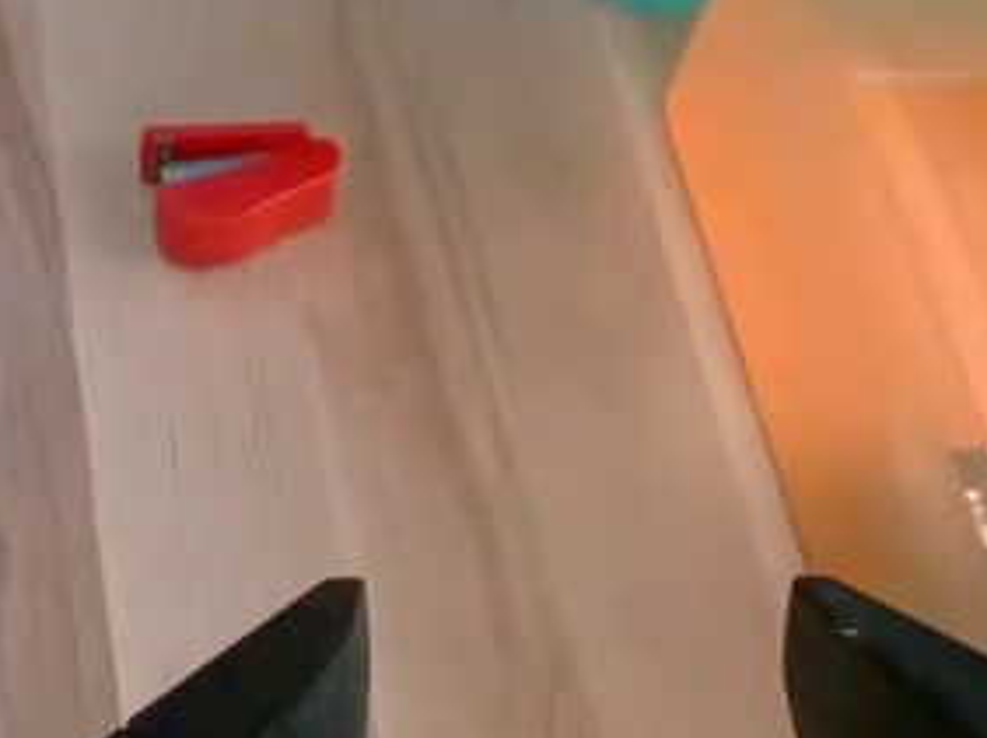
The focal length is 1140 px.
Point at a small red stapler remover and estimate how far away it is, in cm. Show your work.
Location: (243, 180)
Edges: (155, 195), (334, 195)
Span in the image = 334 - 155 = 179 px
Physical span ≈ 3.6 cm
Distance from the camera = focal length · physical span / span in the image = 1140 · 3.6 / 179 = 22.9 cm
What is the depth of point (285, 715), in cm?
7.7
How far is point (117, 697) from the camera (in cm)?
19.5
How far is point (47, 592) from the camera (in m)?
0.20
